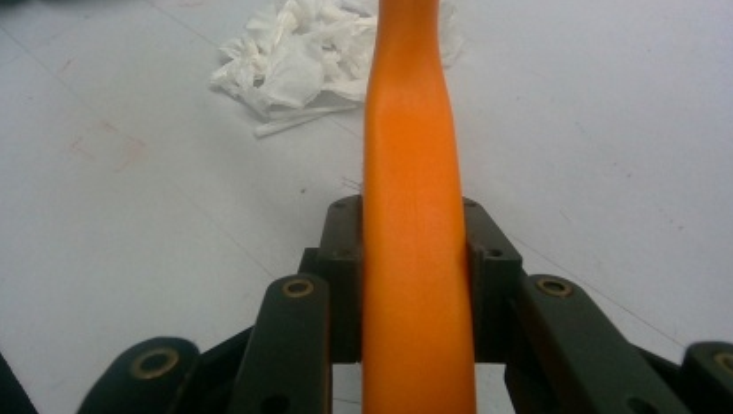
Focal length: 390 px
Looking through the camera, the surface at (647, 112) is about 22 cm away.
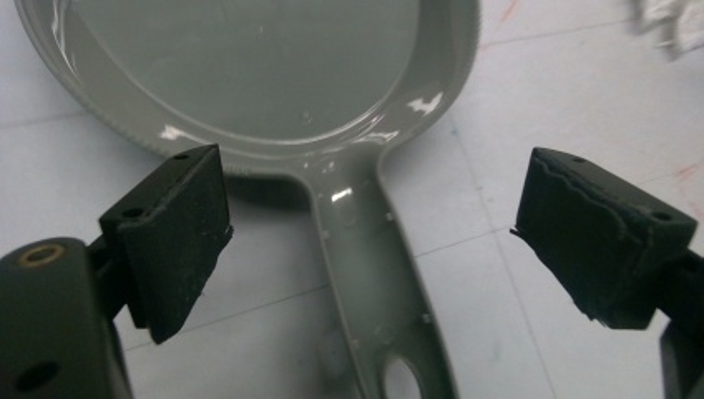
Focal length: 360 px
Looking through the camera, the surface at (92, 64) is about 14 cm away.
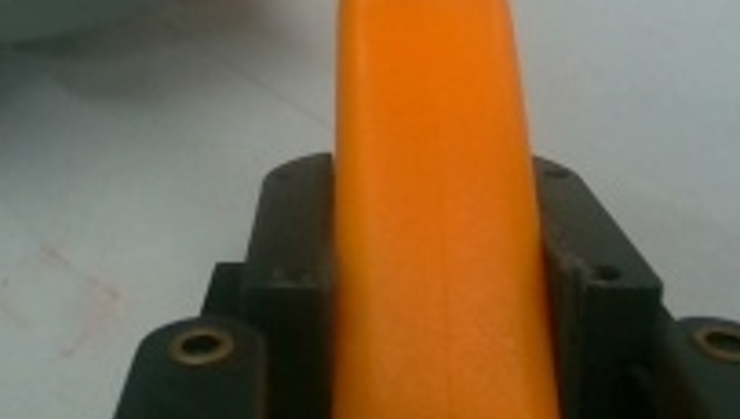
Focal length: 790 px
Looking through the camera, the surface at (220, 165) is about 26 cm away.
